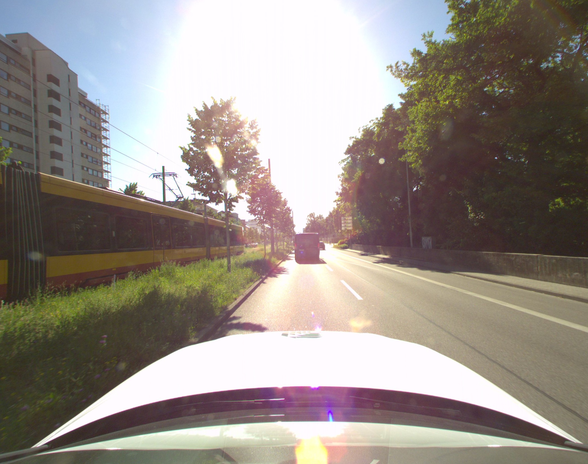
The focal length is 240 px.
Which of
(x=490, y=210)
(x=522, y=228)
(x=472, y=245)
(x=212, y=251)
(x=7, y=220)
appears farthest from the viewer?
(x=212, y=251)

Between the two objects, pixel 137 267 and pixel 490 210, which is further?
pixel 490 210

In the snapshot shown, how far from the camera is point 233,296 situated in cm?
617

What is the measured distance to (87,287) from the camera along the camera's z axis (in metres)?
7.31

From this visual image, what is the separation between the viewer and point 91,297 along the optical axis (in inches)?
228

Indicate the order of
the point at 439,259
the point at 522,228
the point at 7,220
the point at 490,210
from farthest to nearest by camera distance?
the point at 439,259 > the point at 490,210 > the point at 522,228 > the point at 7,220

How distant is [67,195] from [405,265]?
14.8 m

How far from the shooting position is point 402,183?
791 inches

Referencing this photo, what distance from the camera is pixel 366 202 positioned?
2375 centimetres

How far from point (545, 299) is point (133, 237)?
1297 cm

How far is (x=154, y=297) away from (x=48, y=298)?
2.87 m

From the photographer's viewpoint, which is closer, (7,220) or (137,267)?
(7,220)

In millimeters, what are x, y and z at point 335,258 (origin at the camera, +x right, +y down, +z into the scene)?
(3586, 2221, 20743)

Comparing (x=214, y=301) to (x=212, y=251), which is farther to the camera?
(x=212, y=251)

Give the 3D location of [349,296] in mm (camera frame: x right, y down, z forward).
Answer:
(1502, 1733, 6542)

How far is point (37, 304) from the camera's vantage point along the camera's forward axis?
565cm

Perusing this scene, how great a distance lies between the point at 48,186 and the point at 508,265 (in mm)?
14455

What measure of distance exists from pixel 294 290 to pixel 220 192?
5868 mm

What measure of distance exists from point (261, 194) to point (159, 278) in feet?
36.9

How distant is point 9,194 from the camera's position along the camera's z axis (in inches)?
218

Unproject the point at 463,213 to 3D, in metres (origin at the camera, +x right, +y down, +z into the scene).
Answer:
(8.67, -0.93, 12.35)

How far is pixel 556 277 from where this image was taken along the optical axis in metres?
7.01

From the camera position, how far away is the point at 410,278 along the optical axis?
9161 mm
